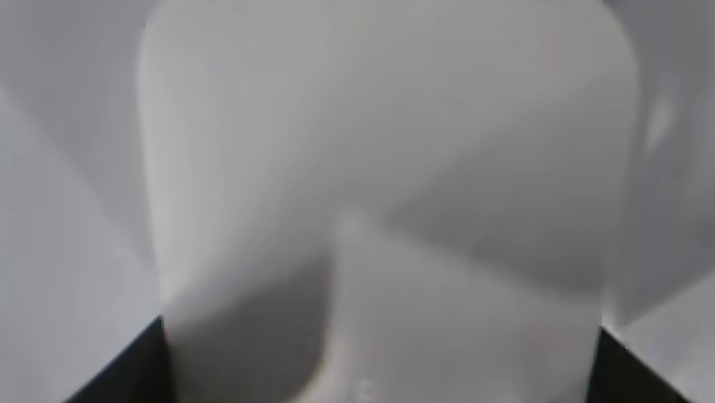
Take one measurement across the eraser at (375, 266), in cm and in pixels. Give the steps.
Actual size ≈ 6.1 cm
Edge pixels: (157, 266), (604, 266)
Size in the image = 604 − 157 = 447 px
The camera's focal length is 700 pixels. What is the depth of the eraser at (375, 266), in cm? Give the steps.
Distance from the camera = focal length × actual size ÷ size in the image = 700 × 6.1 ÷ 447 = 9.6 cm
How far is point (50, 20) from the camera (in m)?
0.10
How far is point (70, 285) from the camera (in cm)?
13.1
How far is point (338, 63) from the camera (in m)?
0.09
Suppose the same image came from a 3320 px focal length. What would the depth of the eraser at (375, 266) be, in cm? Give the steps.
Distance from the camera = focal length × actual size ÷ size in the image = 3320 × 6.1 ÷ 447 = 45.3 cm
